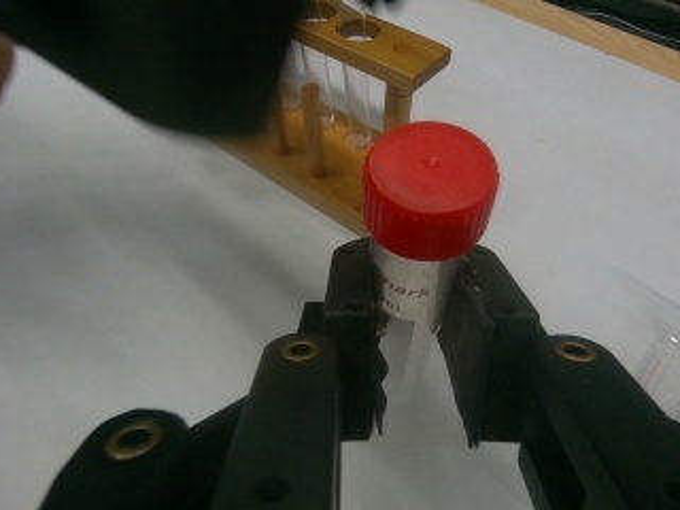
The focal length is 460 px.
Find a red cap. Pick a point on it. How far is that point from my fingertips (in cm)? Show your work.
Where the fingertips would meet: at (401, 281), depth: about 11.2 cm
Red cap: at (430, 173), depth: about 6.2 cm
Ahead = object depth - fingertip depth = 6.2 - 11.2 = -5.0 cm
Right of the fingertips: about 0.0 cm
Down from the fingertips: about -1.7 cm
Total distance = sqrt(ahead^2 + right^2 + down^2) = sqrt((-5.0)^2 + 0.0^2 + (-1.7)^2) = 5.3 cm
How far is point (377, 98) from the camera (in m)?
0.34
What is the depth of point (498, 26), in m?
0.42
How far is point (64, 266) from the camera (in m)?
0.24
